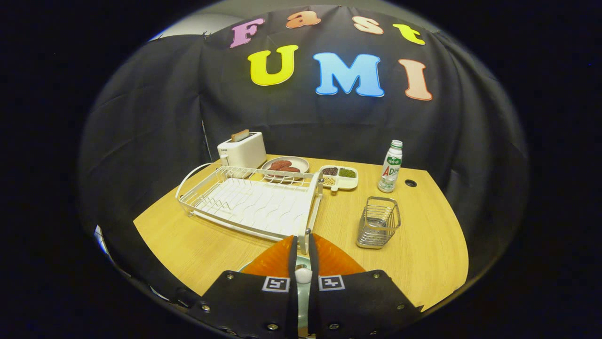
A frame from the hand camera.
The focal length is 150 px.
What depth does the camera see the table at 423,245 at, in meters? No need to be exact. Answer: 0.26 meters
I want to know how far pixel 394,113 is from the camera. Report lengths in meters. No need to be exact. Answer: 0.63 meters
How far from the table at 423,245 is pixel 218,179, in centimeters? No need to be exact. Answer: 75 centimeters
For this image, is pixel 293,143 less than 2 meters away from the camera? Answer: yep
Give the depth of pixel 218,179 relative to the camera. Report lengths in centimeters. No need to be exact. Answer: 58 centimeters
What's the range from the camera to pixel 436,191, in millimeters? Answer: 456 millimeters
